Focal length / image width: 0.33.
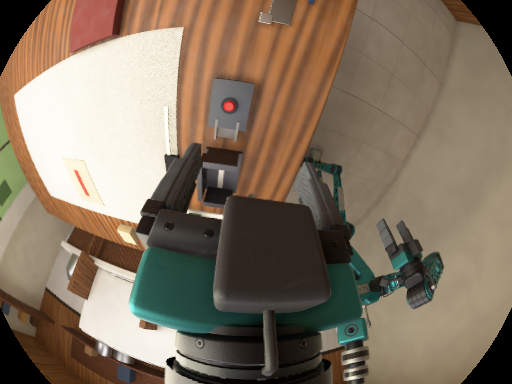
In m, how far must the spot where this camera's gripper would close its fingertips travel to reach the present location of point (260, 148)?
0.35

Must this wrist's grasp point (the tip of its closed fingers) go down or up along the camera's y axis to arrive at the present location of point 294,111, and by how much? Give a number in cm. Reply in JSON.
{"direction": "up", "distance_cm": 19.0}

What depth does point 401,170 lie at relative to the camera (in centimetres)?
143.1

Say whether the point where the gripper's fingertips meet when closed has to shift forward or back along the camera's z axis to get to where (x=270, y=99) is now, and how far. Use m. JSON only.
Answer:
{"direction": "forward", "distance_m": 0.233}

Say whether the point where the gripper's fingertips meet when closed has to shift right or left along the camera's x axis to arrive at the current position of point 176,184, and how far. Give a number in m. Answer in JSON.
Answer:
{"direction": "left", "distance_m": 0.046}

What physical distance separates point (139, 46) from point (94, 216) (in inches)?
41.69

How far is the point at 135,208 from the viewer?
667mm

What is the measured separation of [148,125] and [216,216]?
1.442ft

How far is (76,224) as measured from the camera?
0.85 m

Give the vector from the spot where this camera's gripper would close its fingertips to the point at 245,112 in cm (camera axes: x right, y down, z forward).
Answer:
(-2.2, -17.4, 23.7)

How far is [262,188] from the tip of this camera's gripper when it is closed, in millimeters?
442

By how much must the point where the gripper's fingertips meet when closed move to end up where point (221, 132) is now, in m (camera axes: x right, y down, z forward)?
(-0.092, -0.140, 0.291)

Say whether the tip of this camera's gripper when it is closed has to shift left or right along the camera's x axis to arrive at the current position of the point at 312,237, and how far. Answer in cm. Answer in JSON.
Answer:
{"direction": "right", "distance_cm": 2.2}

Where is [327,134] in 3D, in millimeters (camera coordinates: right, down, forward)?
(584, -470, 1244)

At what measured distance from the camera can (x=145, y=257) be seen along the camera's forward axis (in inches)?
2.03

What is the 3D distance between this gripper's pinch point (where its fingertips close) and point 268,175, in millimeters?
406

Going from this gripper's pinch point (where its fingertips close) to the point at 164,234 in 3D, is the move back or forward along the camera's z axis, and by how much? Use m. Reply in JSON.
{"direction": "back", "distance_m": 0.094}

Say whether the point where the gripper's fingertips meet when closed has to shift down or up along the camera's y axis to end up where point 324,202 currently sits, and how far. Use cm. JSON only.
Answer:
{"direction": "down", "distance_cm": 3.4}

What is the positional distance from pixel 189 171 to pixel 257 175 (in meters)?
0.45

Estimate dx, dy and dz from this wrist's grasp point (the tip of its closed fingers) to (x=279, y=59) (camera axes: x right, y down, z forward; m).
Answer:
(0.060, -0.291, 0.160)
